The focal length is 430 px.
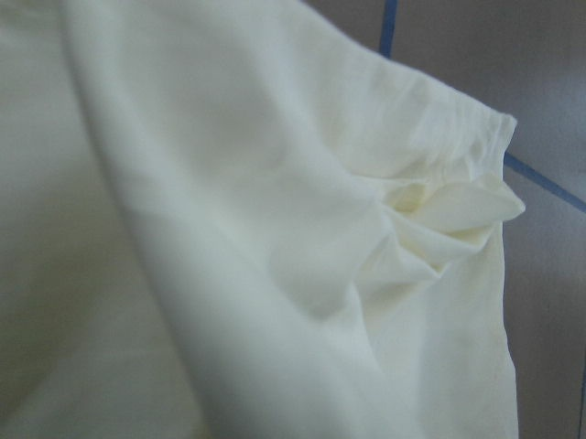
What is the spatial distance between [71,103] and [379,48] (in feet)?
0.543

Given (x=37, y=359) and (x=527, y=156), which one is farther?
(x=527, y=156)

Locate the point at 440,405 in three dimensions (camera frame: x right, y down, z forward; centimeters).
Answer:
(9.8, 12.2, 28.3)

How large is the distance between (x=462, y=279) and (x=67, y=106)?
0.861 ft

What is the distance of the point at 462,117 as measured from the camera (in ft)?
0.929

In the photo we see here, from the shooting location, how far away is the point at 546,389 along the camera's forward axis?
0.401 metres

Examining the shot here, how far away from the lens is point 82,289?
0.144m

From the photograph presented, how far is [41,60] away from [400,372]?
9.20 inches

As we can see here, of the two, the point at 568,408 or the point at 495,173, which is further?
the point at 568,408

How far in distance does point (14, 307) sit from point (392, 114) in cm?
19.7

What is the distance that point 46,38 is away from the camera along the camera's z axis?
13.5cm

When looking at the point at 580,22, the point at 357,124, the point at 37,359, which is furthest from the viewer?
the point at 580,22

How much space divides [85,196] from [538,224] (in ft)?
1.219

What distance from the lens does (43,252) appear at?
13.6cm

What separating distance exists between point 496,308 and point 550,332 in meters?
0.124

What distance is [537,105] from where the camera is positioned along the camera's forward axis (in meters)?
0.369

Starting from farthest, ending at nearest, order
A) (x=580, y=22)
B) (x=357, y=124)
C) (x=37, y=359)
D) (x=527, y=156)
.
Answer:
(x=580, y=22) → (x=527, y=156) → (x=357, y=124) → (x=37, y=359)

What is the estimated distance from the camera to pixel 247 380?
0.170 metres

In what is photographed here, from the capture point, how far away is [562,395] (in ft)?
1.405

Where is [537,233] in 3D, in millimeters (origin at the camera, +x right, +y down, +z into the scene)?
(217, 10, 378)

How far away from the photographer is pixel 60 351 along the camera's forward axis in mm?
140

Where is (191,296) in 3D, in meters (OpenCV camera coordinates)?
(-0.039, 0.029, 0.163)

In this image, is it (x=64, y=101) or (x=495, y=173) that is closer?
(x=64, y=101)
